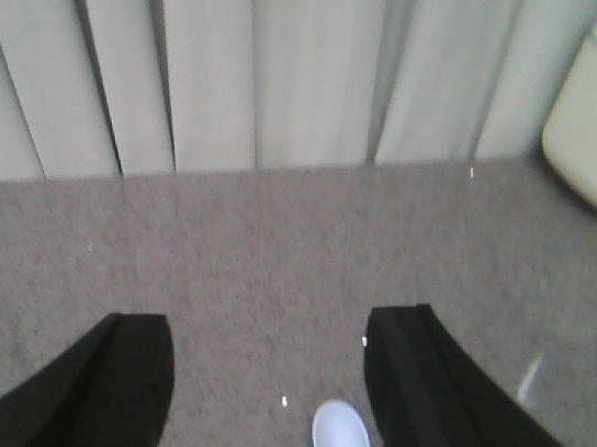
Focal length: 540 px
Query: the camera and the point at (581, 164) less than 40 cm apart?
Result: no
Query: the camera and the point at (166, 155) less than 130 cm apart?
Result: yes
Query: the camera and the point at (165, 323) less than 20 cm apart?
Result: yes
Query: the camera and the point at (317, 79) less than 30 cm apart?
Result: no
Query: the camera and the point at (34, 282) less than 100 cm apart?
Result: yes
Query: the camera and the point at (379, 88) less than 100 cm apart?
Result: yes
